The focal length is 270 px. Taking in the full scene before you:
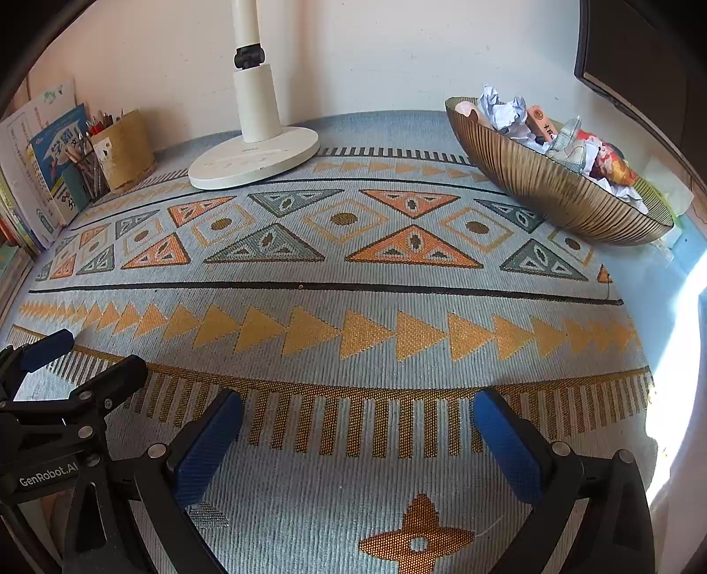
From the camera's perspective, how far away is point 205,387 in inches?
4.65

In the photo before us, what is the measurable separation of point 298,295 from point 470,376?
0.10 meters

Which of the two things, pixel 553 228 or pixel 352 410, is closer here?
pixel 352 410

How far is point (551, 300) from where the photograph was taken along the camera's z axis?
14.6 centimetres

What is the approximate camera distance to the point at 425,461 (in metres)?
0.10

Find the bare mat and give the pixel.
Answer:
(354,309)

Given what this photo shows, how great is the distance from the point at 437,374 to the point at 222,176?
0.868 feet

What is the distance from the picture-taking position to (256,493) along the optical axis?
0.09m

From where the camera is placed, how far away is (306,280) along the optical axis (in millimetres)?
158

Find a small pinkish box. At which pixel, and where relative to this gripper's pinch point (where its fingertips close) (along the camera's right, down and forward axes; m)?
(543,126), offset (0.203, -0.237, 0.062)

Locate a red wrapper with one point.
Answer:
[611, 165]

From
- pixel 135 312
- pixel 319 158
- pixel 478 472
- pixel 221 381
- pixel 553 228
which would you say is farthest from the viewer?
pixel 319 158

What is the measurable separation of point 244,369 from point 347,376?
0.05m

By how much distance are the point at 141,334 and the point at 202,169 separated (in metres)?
0.21

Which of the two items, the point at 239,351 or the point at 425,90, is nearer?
the point at 239,351

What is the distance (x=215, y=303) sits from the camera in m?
0.15

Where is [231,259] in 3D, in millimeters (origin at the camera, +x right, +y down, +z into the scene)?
(-86, -35, 172)

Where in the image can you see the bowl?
(543,185)

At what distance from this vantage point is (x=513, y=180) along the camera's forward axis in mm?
172

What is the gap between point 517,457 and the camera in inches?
2.76

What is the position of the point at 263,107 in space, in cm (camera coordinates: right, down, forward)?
(-10.9, -24.0, 24.3)
